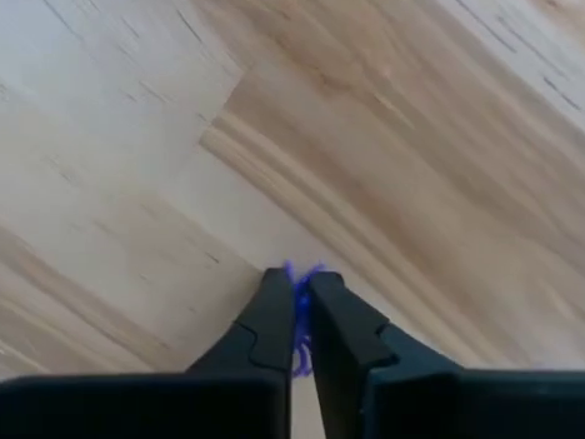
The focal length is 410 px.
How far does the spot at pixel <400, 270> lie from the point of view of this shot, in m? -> I'd say 0.098 metres.
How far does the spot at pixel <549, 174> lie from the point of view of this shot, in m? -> I'd say 0.092 metres.
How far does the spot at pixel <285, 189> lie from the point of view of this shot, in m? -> I'd say 0.092 metres.
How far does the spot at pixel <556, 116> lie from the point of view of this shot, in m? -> I'd say 0.089 metres.
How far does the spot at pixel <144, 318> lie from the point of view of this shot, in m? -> I'd say 0.100 metres.
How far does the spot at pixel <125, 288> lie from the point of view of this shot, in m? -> I'd say 0.098 metres.
